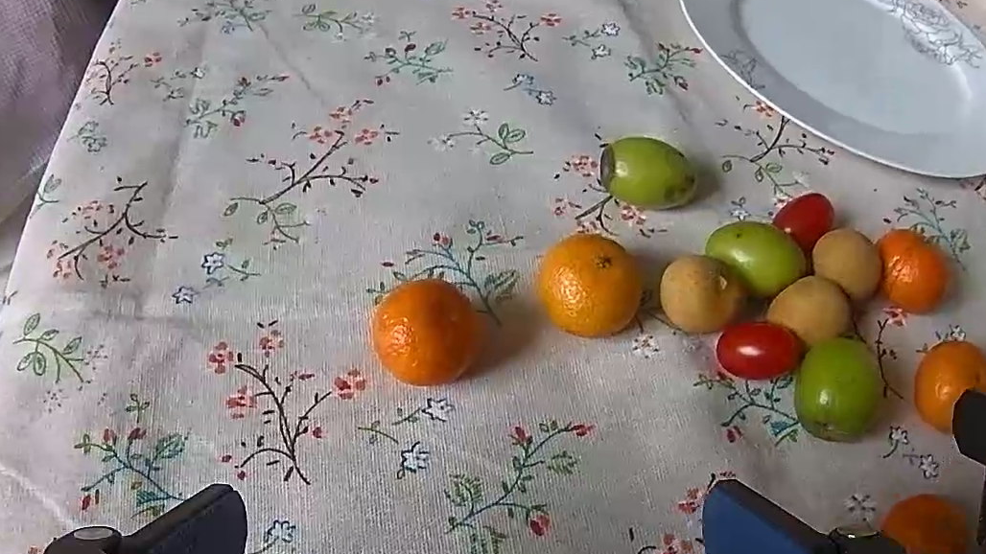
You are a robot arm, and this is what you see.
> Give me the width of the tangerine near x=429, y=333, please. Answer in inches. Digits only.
1.3
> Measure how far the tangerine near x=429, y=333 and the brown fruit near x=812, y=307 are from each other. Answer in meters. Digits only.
0.126
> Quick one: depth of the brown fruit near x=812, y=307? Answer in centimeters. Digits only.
22.0
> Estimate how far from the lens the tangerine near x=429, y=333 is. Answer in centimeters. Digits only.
21.1
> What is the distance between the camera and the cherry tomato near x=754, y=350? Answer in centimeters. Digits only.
21.8
